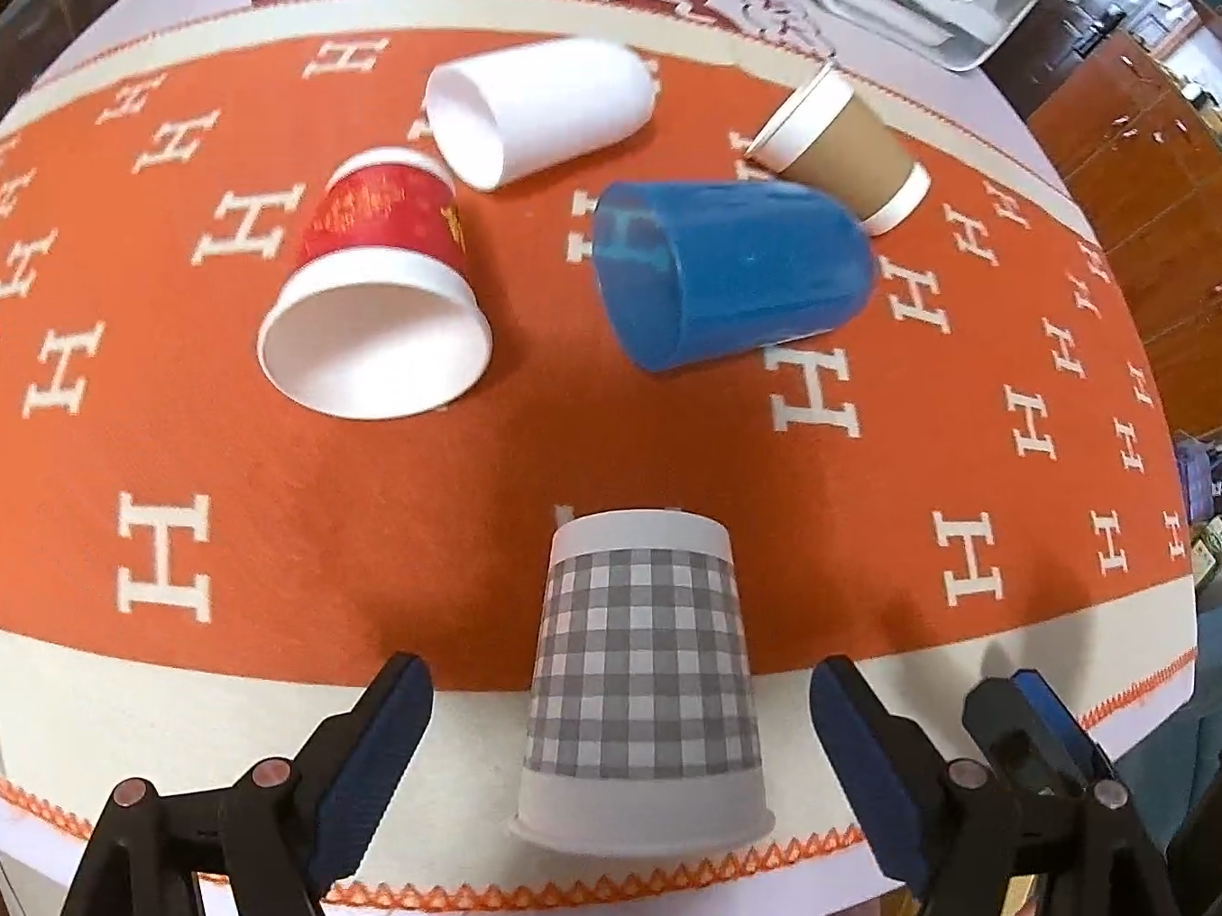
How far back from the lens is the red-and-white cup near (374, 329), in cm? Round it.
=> 16 cm.
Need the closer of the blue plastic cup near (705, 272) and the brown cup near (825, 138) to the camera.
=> The blue plastic cup is in front.
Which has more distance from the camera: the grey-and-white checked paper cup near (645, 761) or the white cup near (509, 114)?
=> The white cup is further.
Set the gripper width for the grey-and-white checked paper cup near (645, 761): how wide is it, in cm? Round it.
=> The grey-and-white checked paper cup near (645, 761): about 6 cm.
